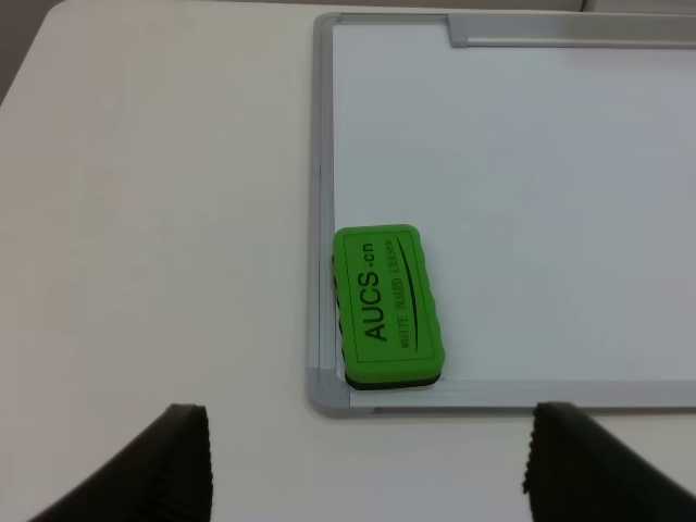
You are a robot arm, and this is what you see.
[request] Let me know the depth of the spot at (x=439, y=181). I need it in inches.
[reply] Roughly 18.7 inches
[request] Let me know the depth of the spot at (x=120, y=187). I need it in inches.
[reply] Roughly 18.3 inches
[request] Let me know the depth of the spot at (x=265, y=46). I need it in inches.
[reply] Roughly 22.2 inches
